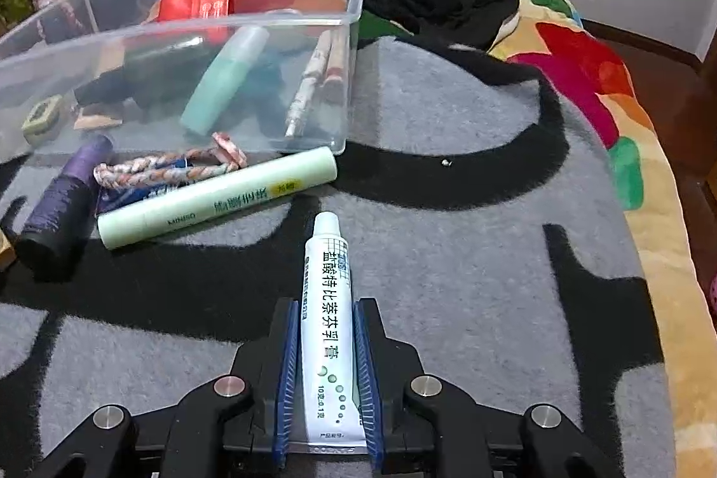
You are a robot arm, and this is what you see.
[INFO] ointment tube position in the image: (329, 314)
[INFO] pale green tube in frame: yes
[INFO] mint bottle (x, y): (227, 79)
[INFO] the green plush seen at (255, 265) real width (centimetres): no green plush in this image
